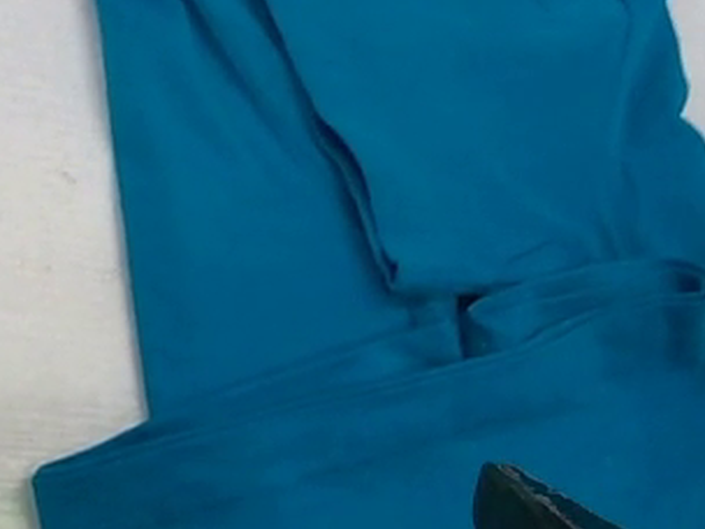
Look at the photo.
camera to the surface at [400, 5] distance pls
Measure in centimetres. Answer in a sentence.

Seen from the camera, the surface at [400, 5] lies at a depth of 31.9 cm.

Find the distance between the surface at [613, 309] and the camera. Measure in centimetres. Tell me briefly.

The surface at [613, 309] sits 31.1 cm from the camera.

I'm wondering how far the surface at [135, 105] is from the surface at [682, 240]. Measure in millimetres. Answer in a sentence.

The segment joining the surface at [682, 240] and the surface at [135, 105] has a length of 203 mm.

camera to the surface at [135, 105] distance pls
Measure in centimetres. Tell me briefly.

The depth of the surface at [135, 105] is 25.9 cm.

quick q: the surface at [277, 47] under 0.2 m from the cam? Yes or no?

No

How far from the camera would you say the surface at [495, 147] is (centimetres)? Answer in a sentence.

Measured from the camera, the surface at [495, 147] is 31.4 cm away.

